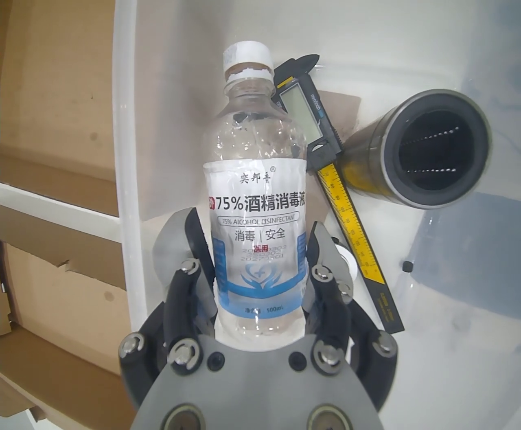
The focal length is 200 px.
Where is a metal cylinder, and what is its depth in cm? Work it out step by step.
Location: (389, 160)
Edges: (390, 110), (449, 203)
Size in the image = √((449 − 390)² + (203 − 110)²) = 110 px
Real size ≈ 4.9 cm
Depth = focal length × real size ÷ size in the image = 200 × 4.9 ÷ 110 = 8.9 cm
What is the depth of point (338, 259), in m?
0.10
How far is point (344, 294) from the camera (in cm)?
8.7
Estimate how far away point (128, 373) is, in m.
0.06
